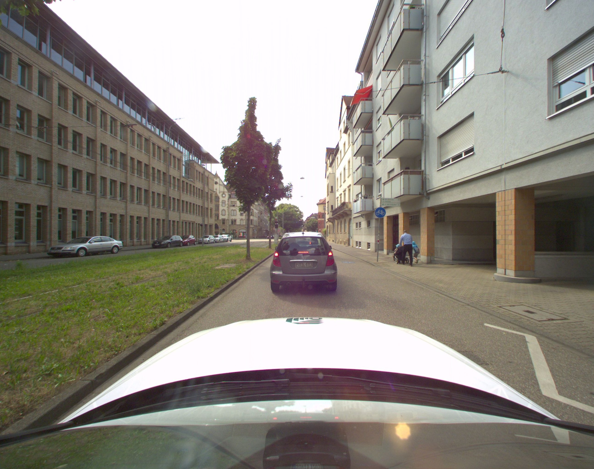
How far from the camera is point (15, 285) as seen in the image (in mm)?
5919

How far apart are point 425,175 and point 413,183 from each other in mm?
629

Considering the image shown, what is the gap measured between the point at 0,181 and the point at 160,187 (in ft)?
56.6

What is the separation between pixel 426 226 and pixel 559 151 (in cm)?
598

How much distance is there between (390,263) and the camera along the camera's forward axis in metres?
11.8

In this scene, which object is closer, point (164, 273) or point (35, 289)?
point (35, 289)

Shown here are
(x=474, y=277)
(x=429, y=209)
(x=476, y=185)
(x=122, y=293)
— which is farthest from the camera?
(x=429, y=209)

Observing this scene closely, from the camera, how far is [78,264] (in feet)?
33.7

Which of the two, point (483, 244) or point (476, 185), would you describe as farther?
point (483, 244)

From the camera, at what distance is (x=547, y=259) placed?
6.70 metres

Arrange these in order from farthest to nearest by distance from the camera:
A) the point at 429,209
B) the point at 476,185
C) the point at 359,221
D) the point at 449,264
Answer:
1. the point at 359,221
2. the point at 429,209
3. the point at 449,264
4. the point at 476,185

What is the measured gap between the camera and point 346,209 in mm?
27565

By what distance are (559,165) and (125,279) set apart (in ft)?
41.3

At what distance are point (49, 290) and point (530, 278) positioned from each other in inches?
520

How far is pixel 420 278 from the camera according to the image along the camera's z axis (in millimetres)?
7740

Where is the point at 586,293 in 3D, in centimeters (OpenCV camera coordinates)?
(658, 138, 513)

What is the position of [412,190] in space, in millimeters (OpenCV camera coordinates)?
(5706, -2142, 11397)

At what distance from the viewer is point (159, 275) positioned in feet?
26.5

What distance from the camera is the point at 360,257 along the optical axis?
1484 cm

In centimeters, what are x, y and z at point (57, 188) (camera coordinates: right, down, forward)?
(-1963, -353, 1787)

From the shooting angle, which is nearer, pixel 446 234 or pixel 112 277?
pixel 112 277

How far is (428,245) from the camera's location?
11153 millimetres

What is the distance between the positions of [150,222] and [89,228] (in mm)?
8301
